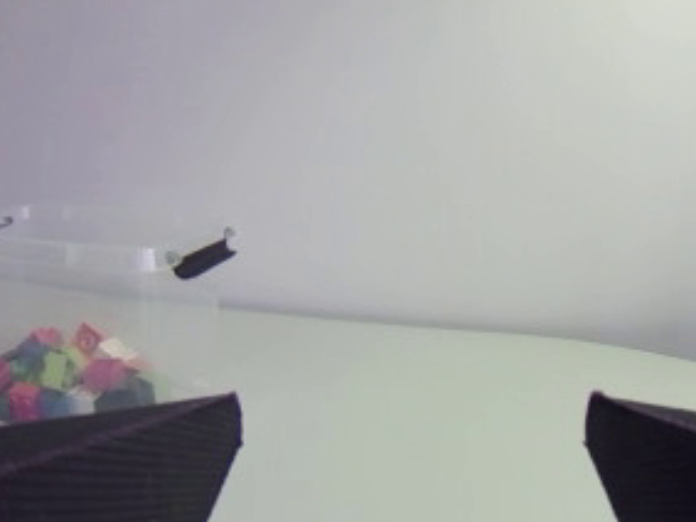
**Question:** Compare the depth of the spot at pixel (350,478) and the spot at pixel (537,176); which is closer to the camera?
**Answer:** the spot at pixel (350,478)

**Question:** How far would I have to move to get from the spot at pixel (77,50) to the spot at pixel (350,478) in a straight line?
**Answer:** 79.3 centimetres

**Question:** How far off is the spot at pixel (549,107) from whoever took this picture?
**Answer:** 72.5 centimetres

**Question:** What depth would a depth sensor at the camera report for the spot at pixel (8,417)?
**Answer:** 43.6 centimetres

**Question:** Estimate the distance from the camera to the spot at pixel (148,456).
**Answer:** 7.2 centimetres

**Question:** Range to the spot at pixel (232,57)?
**Answer:** 77.6 centimetres

**Question:** How much distance separates the camera from the spot at pixel (77,50)?
**Answer:** 80.9 centimetres

